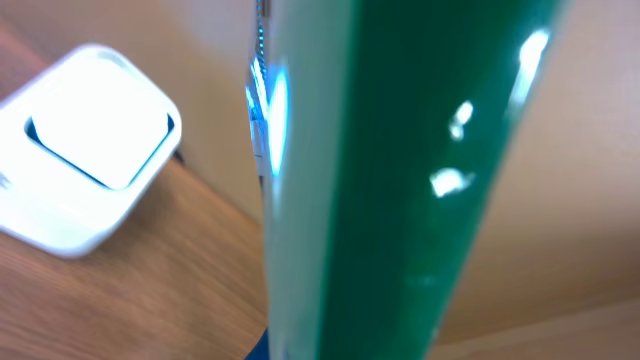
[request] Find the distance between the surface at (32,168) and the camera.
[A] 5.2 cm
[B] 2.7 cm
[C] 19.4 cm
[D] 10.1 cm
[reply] C
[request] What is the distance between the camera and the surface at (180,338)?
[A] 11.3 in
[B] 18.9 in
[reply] A
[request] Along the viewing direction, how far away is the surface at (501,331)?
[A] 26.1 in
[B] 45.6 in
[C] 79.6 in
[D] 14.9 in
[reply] A
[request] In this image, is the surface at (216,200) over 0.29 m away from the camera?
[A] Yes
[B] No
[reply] A
